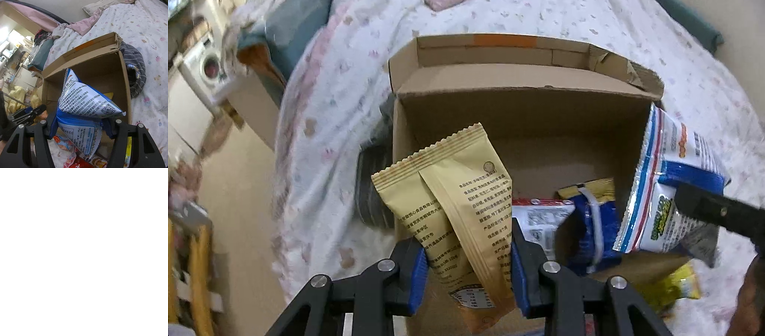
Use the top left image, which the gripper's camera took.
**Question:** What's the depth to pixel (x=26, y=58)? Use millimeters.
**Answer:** 2219 millimeters

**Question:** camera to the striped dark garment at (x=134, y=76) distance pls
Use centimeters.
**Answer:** 17.3 centimeters

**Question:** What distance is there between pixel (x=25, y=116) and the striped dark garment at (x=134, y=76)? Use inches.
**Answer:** 11.2 inches

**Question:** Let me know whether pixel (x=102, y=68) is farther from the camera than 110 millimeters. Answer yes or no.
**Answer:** Yes

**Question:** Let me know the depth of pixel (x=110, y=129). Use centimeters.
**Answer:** 6.9 centimeters

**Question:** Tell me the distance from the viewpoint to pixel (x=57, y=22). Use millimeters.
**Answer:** 797 millimeters

